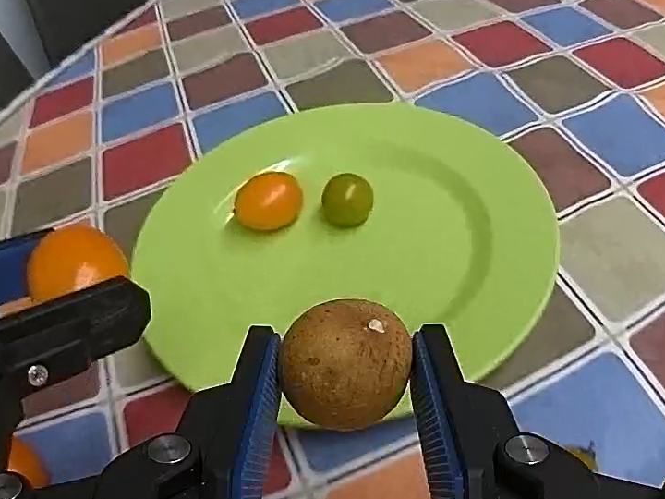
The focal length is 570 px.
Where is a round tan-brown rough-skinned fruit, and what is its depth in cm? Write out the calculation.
Location: (344, 354)
Endpoints: (345, 299), (345, 430)
Apparent size = 430 - 299 = 131 px
Actual size ≈ 2.7 cm
Depth = focal length · actual size / apparent size = 570 · 2.7 / 131 = 11.7 cm
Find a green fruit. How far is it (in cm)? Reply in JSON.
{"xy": [344, 196], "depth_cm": 30.0}
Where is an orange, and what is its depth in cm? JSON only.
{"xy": [72, 259], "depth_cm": 14.0}
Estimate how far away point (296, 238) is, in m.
0.308
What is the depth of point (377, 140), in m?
0.350
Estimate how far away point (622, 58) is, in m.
0.422
